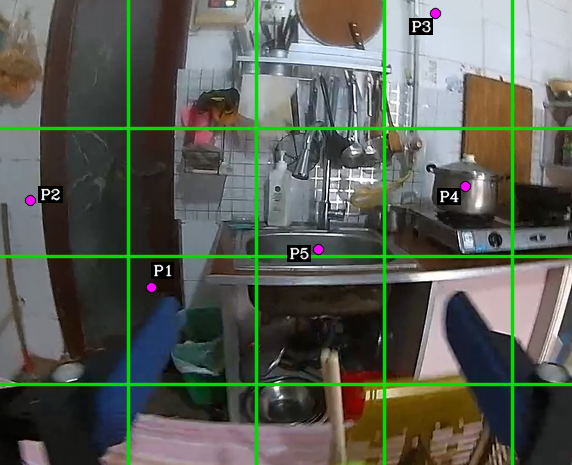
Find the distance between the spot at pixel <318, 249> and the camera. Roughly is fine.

About 4 ft

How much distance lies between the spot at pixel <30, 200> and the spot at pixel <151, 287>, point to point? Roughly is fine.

About 2 ft

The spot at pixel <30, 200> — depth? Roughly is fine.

About 5 ft

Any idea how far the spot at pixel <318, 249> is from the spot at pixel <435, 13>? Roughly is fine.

About 4 ft

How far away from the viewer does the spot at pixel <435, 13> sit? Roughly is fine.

About 4 ft

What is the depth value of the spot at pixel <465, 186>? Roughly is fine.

About 4 ft

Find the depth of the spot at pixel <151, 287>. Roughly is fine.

About 5 ft

